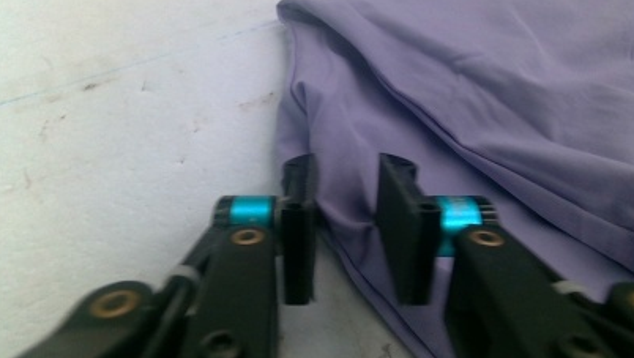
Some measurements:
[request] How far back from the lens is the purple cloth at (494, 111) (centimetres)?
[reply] 11.4
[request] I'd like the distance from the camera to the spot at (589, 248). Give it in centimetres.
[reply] 9.9
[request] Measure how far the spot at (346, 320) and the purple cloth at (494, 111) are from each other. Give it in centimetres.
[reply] 8.3
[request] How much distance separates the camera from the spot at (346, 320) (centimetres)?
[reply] 9.7
